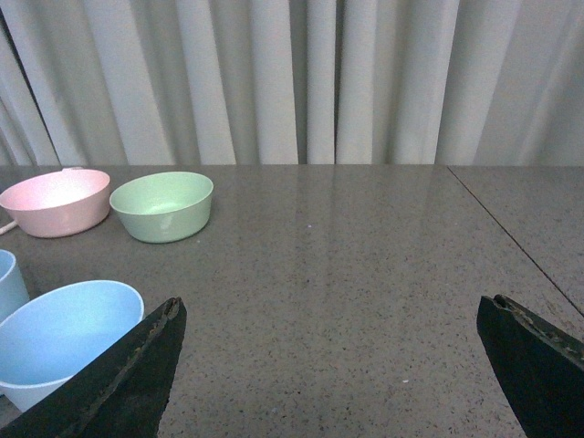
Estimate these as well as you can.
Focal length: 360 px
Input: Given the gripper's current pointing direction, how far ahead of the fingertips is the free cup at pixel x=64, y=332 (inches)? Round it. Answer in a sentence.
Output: The approach depth from the fingertips to the free cup at pixel x=64, y=332 is about 4 in.
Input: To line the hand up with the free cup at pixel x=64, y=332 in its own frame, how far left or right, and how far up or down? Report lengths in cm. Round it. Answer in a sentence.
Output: It's 16 cm to the left and 11 cm down in the gripper's frame.
